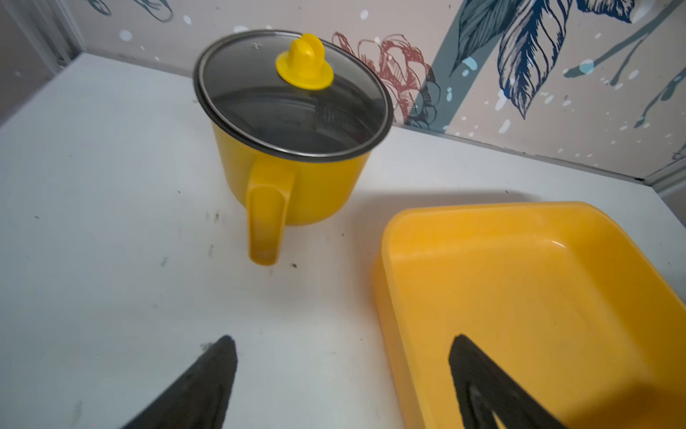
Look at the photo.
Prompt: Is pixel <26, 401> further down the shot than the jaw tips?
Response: Yes.

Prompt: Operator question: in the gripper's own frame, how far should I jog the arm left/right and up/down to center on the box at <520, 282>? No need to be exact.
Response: It's 9 inches to the right and 5 inches down in the gripper's frame.

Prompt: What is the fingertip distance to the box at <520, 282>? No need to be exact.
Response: The gap is 13 inches.

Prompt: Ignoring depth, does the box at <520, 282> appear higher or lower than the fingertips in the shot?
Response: The box at <520, 282> is higher in the shot.

